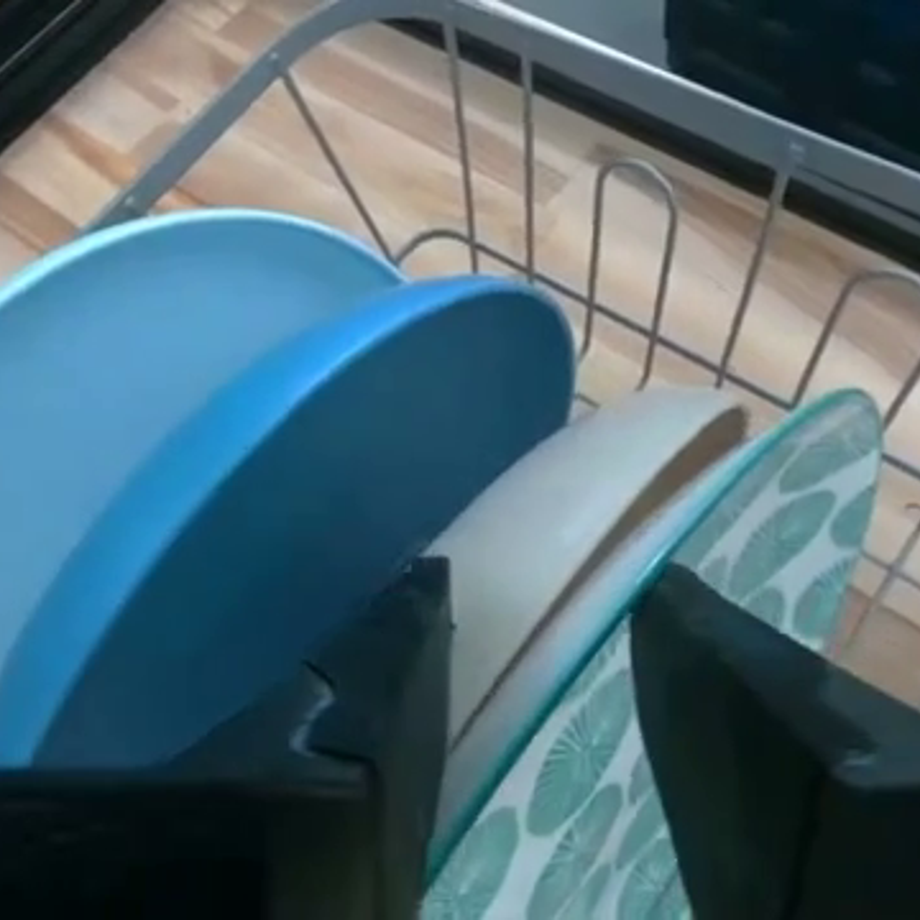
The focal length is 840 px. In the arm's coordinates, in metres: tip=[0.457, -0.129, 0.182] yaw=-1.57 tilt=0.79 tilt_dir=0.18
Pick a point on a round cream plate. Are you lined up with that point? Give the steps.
Round cream plate: pixel (555, 553)
Where the gripper would land if lowered vertically: (575, 600)
Gap right in the picture ≈ -0.001 m
Gap up in the picture ≈ 0.003 m
Picture right, in the arm's axes = (cos(yaw), sin(yaw)) = (cos(-1.57), sin(-1.57)) = (0.001, -1.000)
Picture up, in the arm's axes = (-sin(yaw), cos(yaw)) = (1.000, 0.001)
Move = gap right * picture right + gap up * picture up = -0.001 * (0.001, -1.000) + 0.003 * (1.000, 0.001) = (0.003, 0.001) m
New position = tip + move = (0.457, -0.129) + (0.003, 0.001) = (0.460, -0.128) m
Distance to move = sqrt(0.003^2 + 0.001^2) = 0.003 m
Lined up (within 0.02 m)? 0.003 < 0.02, so yes
